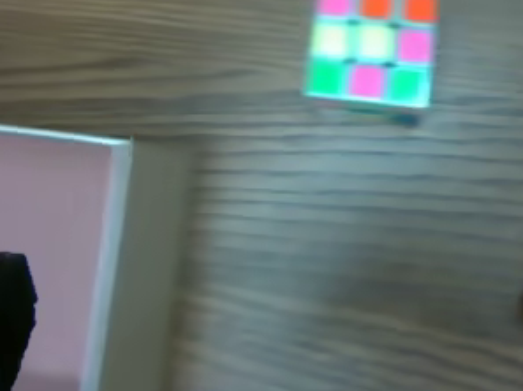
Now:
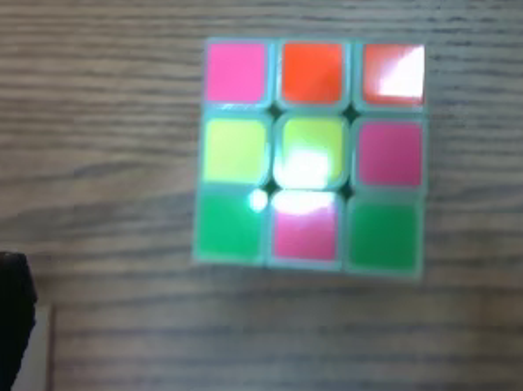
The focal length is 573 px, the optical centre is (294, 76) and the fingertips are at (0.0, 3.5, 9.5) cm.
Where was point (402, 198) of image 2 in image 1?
[418, 68]
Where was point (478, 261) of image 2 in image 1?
[461, 141]
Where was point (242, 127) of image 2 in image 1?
[336, 28]
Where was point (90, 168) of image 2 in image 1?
[226, 72]
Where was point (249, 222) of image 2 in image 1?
[337, 77]
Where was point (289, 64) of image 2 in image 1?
out of view
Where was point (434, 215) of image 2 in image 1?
[438, 113]
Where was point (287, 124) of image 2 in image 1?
[362, 28]
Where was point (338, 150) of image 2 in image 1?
[388, 43]
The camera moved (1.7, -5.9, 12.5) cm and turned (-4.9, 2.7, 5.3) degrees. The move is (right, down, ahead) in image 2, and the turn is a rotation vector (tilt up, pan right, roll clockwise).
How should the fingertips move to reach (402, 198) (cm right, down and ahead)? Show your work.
In image 1: (418, 68)
Lens distortion: small
Without the rotation = (418, 68) rotated by (4.9, -2.7, -5.3) degrees = (387, 9)
Parallax in y = 9 - 198 = -189 px
Pixels from centre = 9 - 76 = -67 px
Depth = (focal length * move down - pixels from centre * move ahead) / parallax = (573 * (-5.9) - (-67) * 12.5) / (-189) = (-3380.7 - (-837.5)) / (-189) = -2543.2 / (-189) = 13.5 cm
Right of the camera = (x - centre x) * depth / focal length = (402 - 294) * 13.5 / 573 = 2.5 cm
Down from the camera = (y - centre y) * depth / focal length = (198 - 76) * 13.5 / 573 = 2.9 cm
From the fingertips = (right, down, depth) - fingertips = (2.5, 2.9, 13.5) - (0.0, 3.5, 9.5) = (2.5, -0.6, 4.0) cm
Would the fingertips close on that exact spot? no
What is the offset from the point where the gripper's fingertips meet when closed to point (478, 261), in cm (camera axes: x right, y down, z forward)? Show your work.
In image 1: (461, 141)
Lens distortion: small
Without the rotation = (461, 141) rotated by (4.9, -2.7, -5.3) degrees = (434, 77)
Parallax in y = 77 - 261 = -184 px
Pixels from centre = 77 - 76 = 1 px
Depth = (focal length * move down - pixels from centre * move ahead) / parallax = (573 * (-5.9) - 1 * 12.5) / (-184) = (-3380.7 - 12.5) / (-184) = -3393.2 / (-184) = 18.4 cm
Right of the camera = (x - centre x) * depth / focal length = (478 - 294) * 18.4 / 573 = 5.9 cm
Down from the camera = (y - centre y) * depth / focal length = (261 - 76) * 18.4 / 573 = 5.9 cm
From the fingertips = (right, down, depth) - fingertips = (5.9, 5.9, 18.4) - (0.0, 3.5, 9.5) = (5.9, 2.4, 8.9) cm
Would the fingertips close on that exact spot? no
